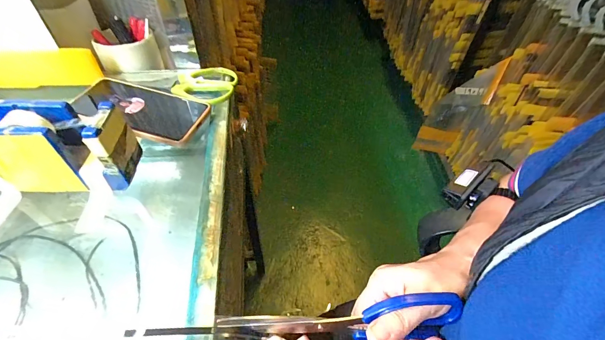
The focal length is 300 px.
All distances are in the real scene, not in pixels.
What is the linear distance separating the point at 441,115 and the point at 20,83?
1.021m

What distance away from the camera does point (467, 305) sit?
0.733 feet

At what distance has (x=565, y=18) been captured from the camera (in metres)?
0.690

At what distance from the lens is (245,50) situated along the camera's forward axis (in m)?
0.996

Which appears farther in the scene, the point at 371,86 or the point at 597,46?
the point at 371,86

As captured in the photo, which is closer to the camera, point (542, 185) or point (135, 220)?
point (542, 185)

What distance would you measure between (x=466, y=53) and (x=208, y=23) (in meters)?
0.965

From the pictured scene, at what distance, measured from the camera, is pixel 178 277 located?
1.415 feet

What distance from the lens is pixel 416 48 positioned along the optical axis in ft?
4.531

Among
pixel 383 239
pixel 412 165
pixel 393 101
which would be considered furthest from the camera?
pixel 393 101

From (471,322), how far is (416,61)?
1.329 m

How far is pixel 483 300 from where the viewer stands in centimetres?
21.3

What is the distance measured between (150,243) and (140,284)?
5.9 centimetres

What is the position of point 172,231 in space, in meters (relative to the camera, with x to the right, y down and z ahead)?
(-0.198, 0.093, 0.468)

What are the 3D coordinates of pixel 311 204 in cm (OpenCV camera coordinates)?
(3.5, 13.9, 120.4)

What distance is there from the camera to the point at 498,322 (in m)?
0.197

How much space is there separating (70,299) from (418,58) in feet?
4.559

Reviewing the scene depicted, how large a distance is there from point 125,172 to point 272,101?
0.970 meters

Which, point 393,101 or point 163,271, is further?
point 393,101

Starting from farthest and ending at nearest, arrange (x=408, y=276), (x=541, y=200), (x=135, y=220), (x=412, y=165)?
(x=412, y=165), (x=135, y=220), (x=408, y=276), (x=541, y=200)

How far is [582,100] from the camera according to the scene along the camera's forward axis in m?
0.646

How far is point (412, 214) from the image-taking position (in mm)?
1194

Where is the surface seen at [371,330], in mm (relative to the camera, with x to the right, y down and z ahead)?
(48, 112, 210)
